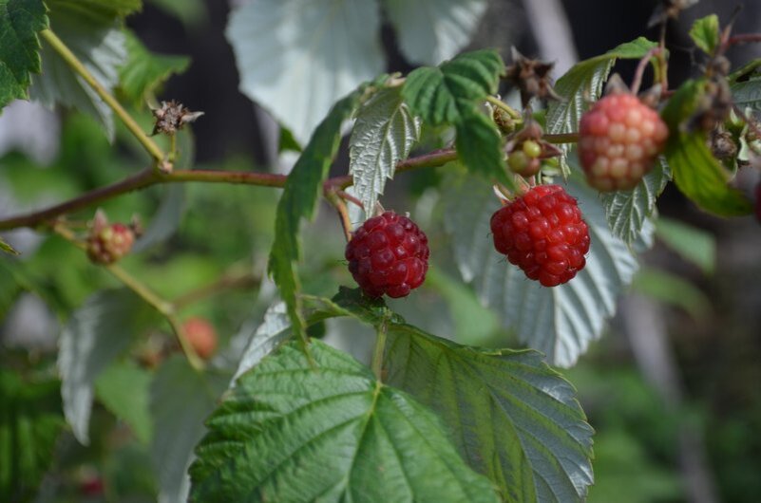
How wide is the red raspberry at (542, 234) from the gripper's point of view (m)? 0.016 m.
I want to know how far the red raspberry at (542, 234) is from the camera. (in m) 0.214 m.
